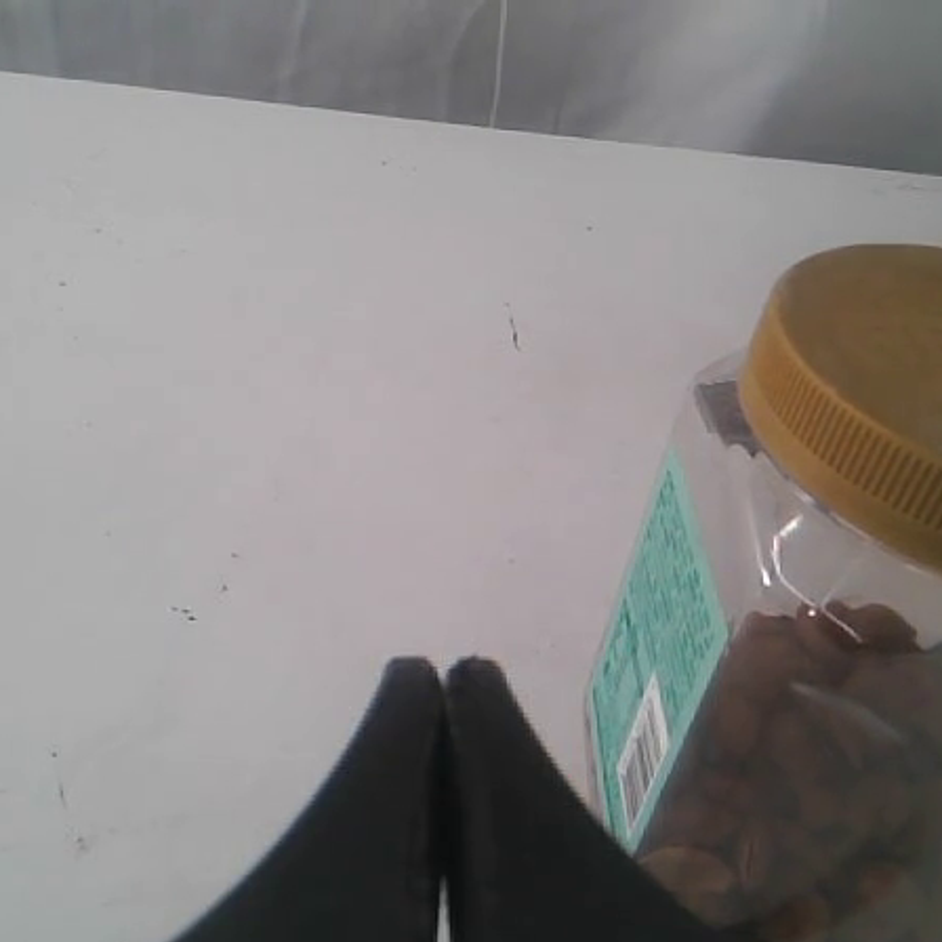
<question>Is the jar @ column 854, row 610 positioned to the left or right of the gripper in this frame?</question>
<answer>right</answer>
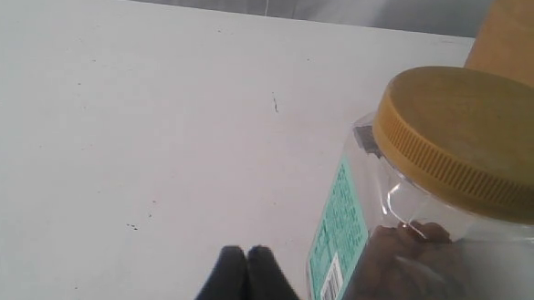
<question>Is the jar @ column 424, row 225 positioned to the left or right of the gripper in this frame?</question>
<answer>right</answer>
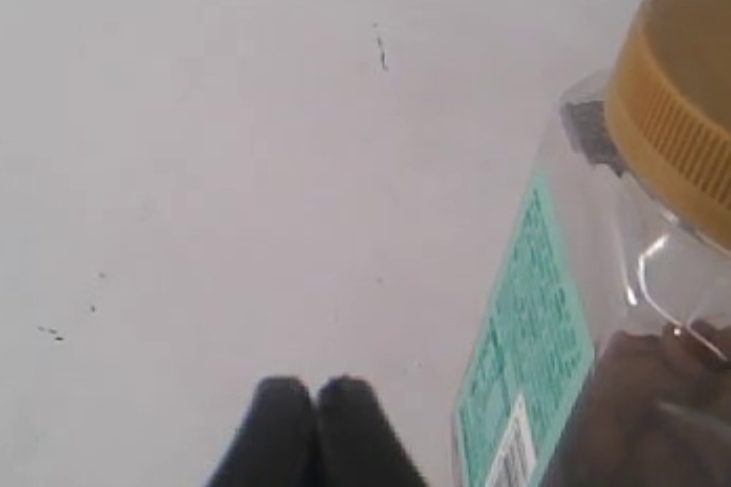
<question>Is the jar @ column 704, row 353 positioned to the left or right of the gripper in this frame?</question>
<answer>right</answer>
